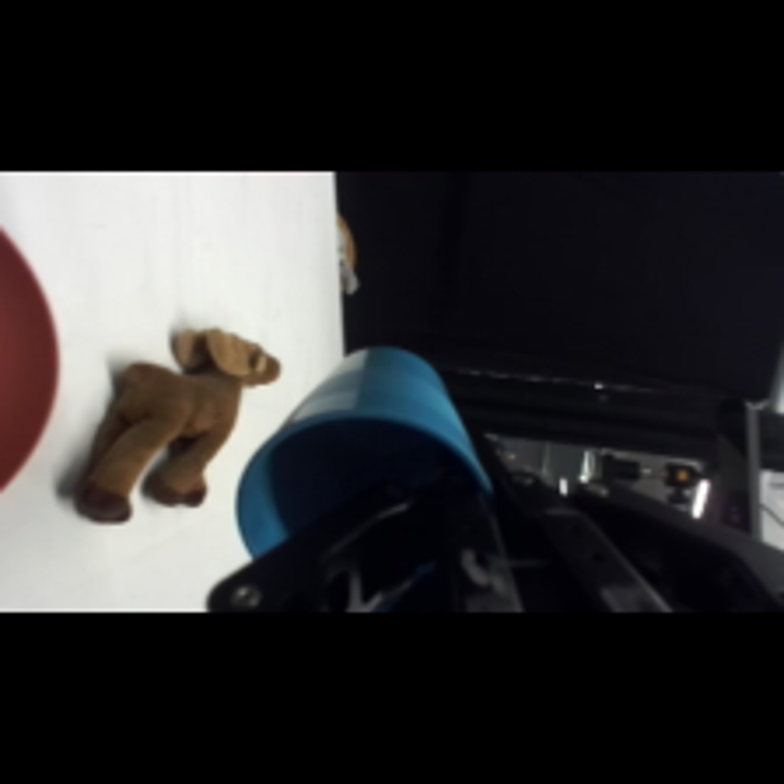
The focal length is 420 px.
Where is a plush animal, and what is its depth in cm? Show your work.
Location: (176, 421)
Edge pixels: (110, 519), (222, 333)
Apparent size = sqrt((222 - 110)^2 + (519 - 333)^2) = 217 px
Physical size ≈ 17.9 cm
Depth = focal length * physical size / apparent size = 420 * 17.9 / 217 = 34.6 cm
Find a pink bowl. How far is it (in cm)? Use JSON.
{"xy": [19, 390], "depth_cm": 21.9}
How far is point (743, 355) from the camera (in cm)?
106.0
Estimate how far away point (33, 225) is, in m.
0.270
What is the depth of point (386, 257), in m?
1.115
